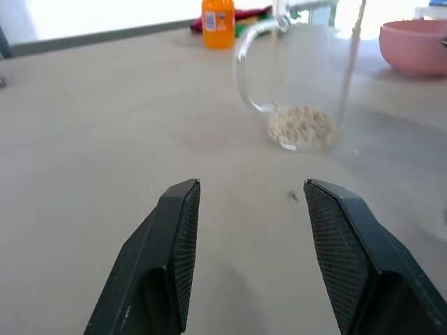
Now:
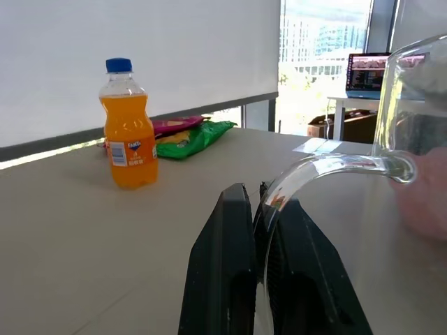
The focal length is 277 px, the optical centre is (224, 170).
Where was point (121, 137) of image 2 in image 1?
[213, 8]
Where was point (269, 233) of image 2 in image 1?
on the gripper
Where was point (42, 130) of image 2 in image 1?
[144, 17]
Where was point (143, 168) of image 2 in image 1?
[225, 35]
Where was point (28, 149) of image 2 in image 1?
[135, 31]
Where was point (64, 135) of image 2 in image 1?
[159, 23]
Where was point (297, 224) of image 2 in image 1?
on the gripper
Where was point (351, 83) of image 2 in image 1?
out of view
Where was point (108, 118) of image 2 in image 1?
out of view
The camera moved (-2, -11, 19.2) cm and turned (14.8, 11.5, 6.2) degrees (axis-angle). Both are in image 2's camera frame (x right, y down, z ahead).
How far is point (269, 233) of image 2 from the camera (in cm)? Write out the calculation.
Same point in image 1: it moves with the camera, so can't triangulate
Depth ≈ 7.2 cm
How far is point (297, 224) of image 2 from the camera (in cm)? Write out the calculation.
Same point in image 1: it moves with the camera, so can't triangulate
Depth ≈ 7.0 cm
